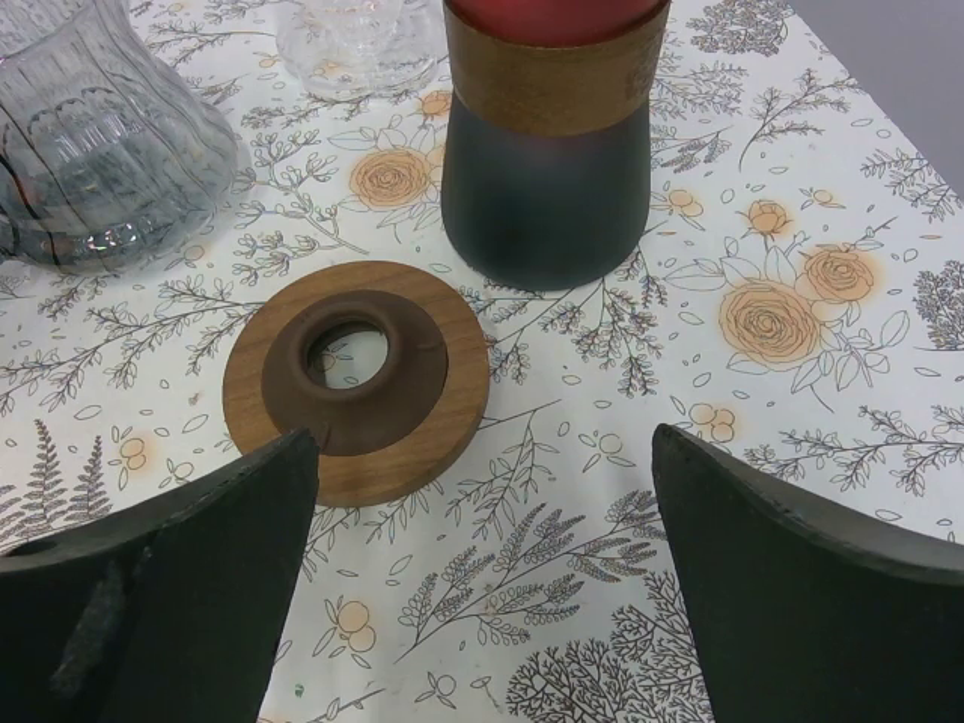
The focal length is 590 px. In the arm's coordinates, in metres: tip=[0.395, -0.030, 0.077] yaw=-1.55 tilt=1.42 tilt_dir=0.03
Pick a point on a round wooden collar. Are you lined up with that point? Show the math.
Round wooden collar: at (383, 475)
Where the gripper would land if lowered vertically: (495, 520)
Error right in the picture ≈ -0.038 m
Error up in the picture ≈ 0.013 m
Picture right, in the arm's axes = (cos(yaw), sin(yaw)) = (cos(-1.55), sin(-1.55)) = (0.021, -1.000)
Picture up, in the arm's axes = (-sin(yaw), cos(yaw)) = (1.000, 0.021)
Move = error right * picture right + error up * picture up = -0.038 * (0.021, -1.000) + 0.013 * (1.000, 0.021) = (0.012, 0.038) m
Target = tip + move = (0.395, -0.030) + (0.012, 0.038) = (0.407, 0.008) m
Distance to move = sqrt(0.012^2 + 0.038^2) = 0.040 m
Lined up (within 0.02 m)? 0.040 >= 0.02, so no
